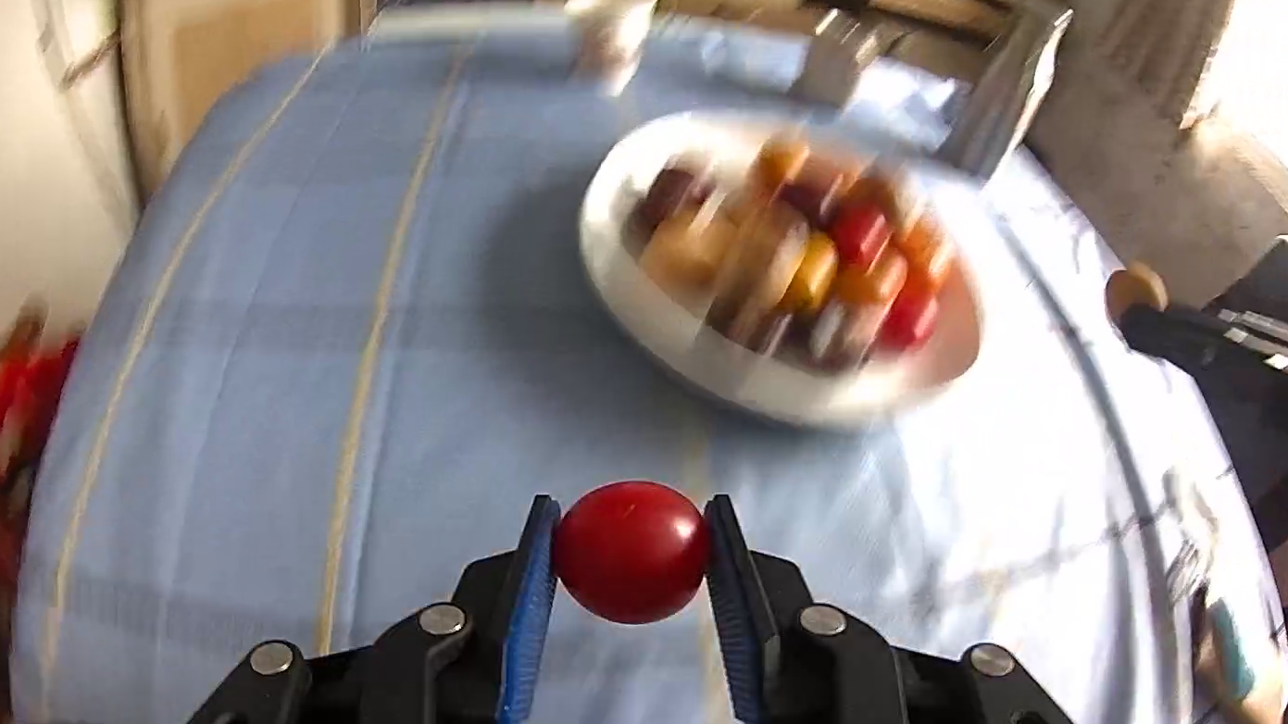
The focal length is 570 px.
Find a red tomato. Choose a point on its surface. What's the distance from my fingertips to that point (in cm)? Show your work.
Where the fingertips would meet: at (629, 522), depth ≈ 13.1 cm
Red tomato: at (630, 550), depth ≈ 10.4 cm
Forward = object depth − fingertip depth = 10.4 − 13.1 = -2.7 cm
Right of the fingertips ≈ 0.0 cm
Down from the fingertips ≈ -0.2 cm
Distance = √(forward² + right² + down²) = √((-2.7)² + 0.0² + (-0.2)²) = 2.7 cm
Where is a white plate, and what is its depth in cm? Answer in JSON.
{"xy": [784, 392], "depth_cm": 24.3}
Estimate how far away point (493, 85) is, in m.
0.458
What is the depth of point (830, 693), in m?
0.063
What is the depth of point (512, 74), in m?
0.477
